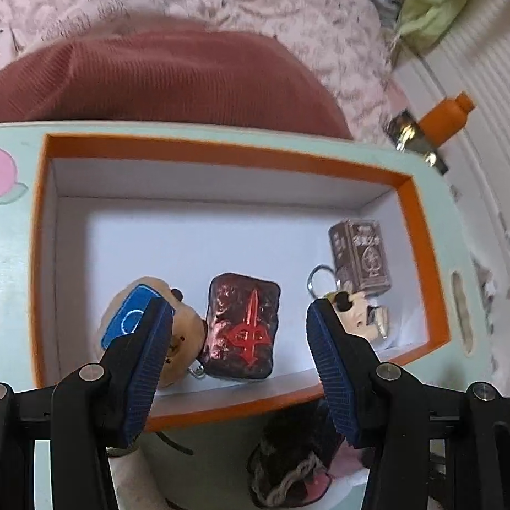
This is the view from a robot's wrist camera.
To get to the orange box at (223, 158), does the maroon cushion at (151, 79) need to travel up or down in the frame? down
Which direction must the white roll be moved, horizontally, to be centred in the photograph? right
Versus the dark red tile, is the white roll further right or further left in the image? left
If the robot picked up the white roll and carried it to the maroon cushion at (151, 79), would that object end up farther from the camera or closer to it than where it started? farther
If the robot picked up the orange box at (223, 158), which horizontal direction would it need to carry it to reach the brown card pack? right
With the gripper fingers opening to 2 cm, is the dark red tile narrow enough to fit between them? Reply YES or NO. NO.
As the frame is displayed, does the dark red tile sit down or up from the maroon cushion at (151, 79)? down
